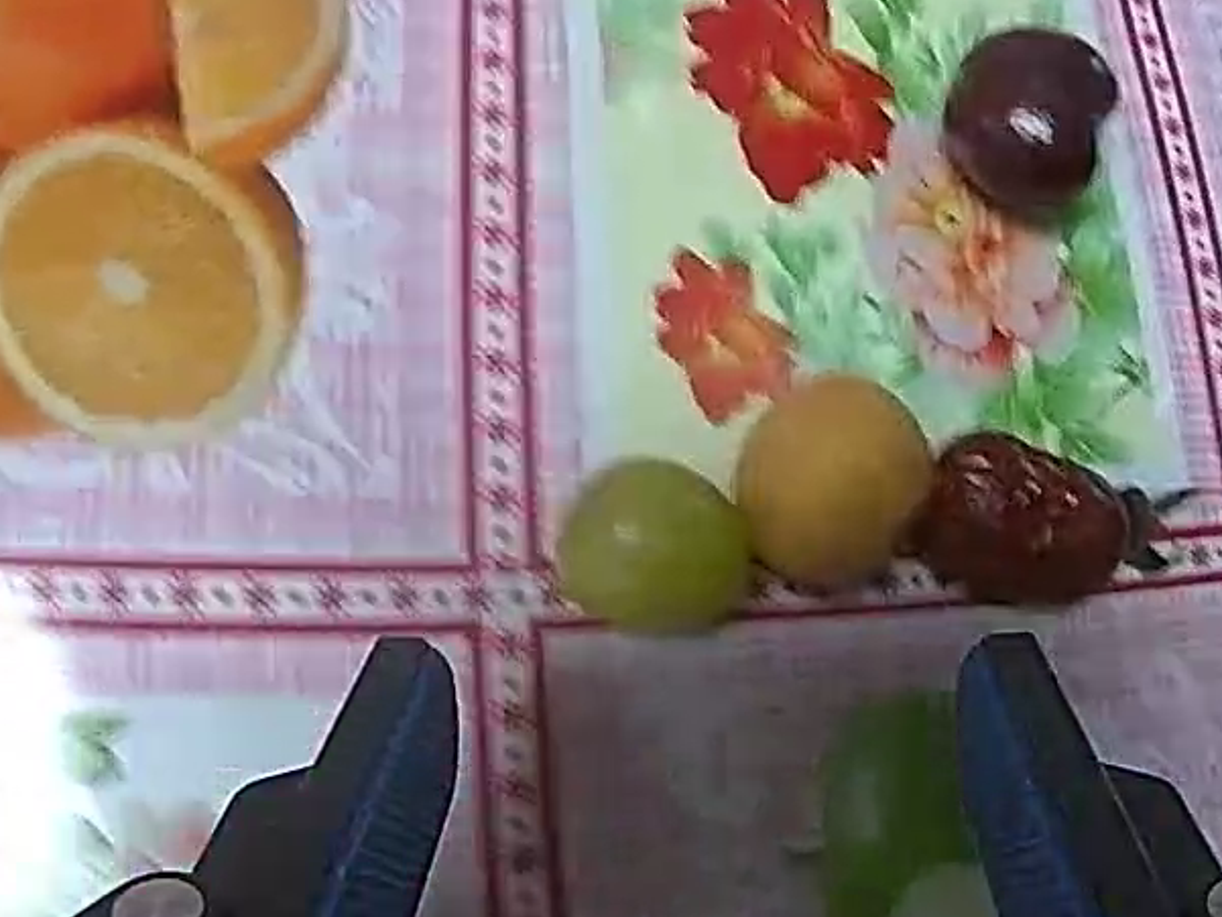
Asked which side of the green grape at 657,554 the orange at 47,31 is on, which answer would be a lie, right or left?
Right
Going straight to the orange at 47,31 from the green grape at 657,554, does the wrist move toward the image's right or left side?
Left
